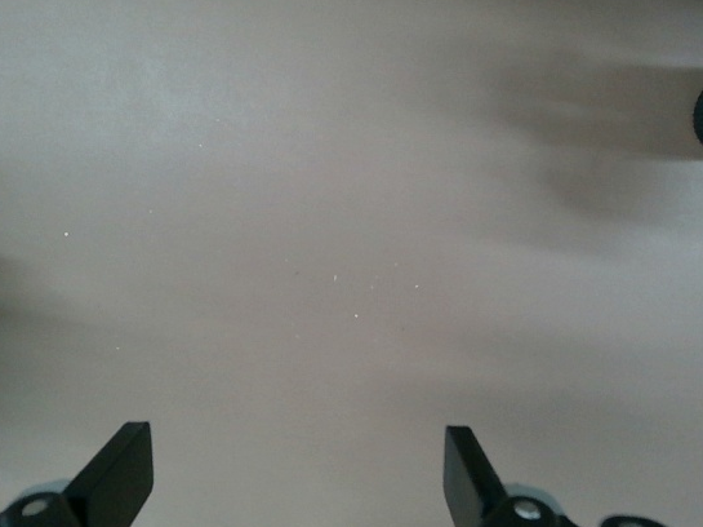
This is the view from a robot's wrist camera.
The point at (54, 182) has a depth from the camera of 566 mm.
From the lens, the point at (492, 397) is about 594 mm away.
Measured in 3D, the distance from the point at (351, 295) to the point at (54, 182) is 369 mm.
